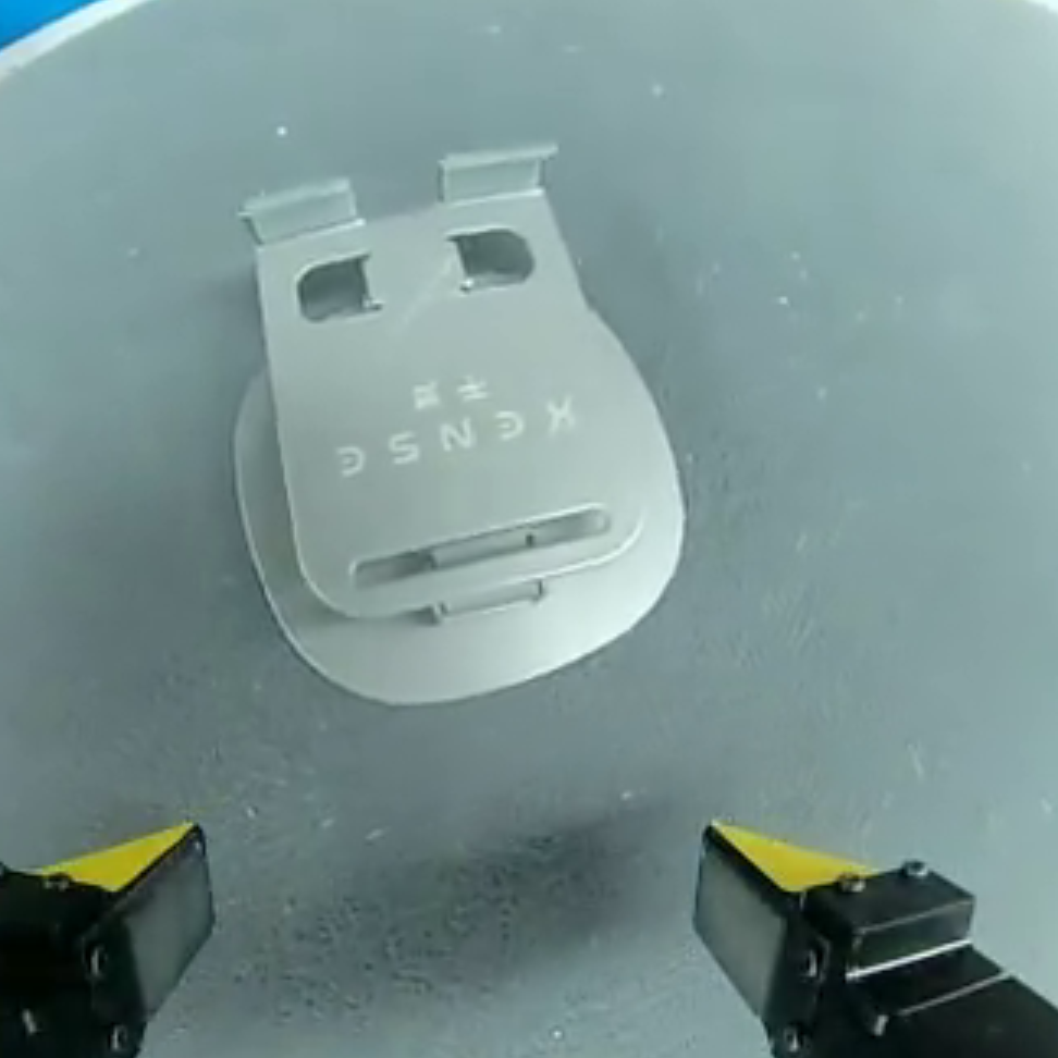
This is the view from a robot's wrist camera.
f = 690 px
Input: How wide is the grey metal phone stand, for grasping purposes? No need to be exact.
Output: Approx. 87 mm
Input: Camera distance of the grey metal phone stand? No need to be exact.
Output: Approx. 113 mm
